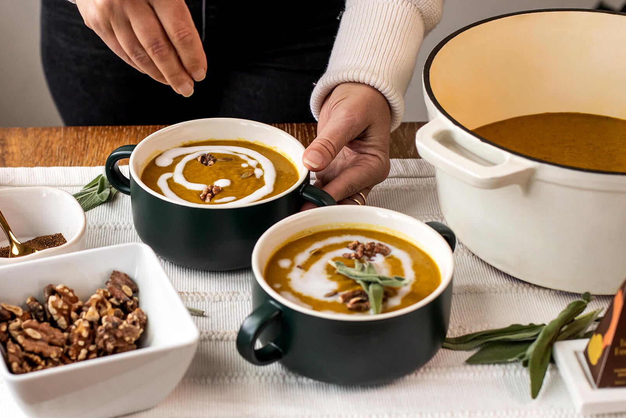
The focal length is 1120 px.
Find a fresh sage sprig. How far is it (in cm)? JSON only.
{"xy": [528, 341], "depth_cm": 70.6}
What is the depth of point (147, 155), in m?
0.81
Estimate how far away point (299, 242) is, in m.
0.71
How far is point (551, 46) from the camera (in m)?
0.83
